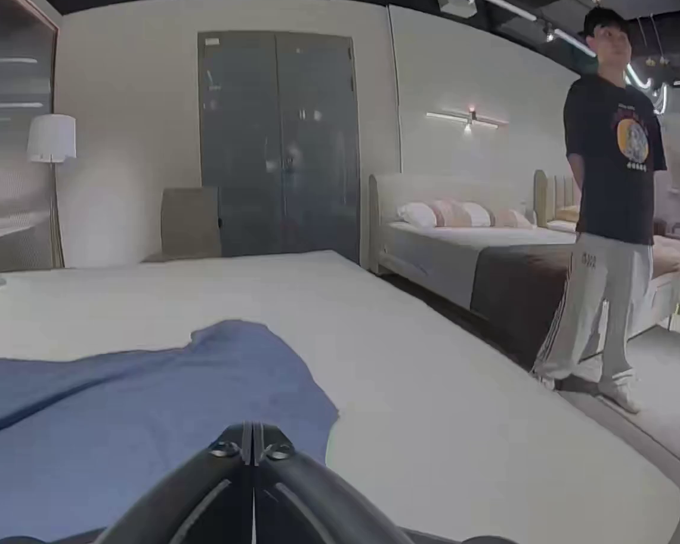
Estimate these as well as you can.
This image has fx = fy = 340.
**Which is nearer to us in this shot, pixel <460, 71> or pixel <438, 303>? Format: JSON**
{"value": "pixel <438, 303>"}

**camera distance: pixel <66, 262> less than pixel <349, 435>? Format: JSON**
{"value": false}

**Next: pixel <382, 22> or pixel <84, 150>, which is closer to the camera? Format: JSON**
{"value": "pixel <84, 150>"}

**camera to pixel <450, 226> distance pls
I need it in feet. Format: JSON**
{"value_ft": 9.3}

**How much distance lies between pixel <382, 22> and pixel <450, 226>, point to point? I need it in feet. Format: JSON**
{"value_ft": 7.2}

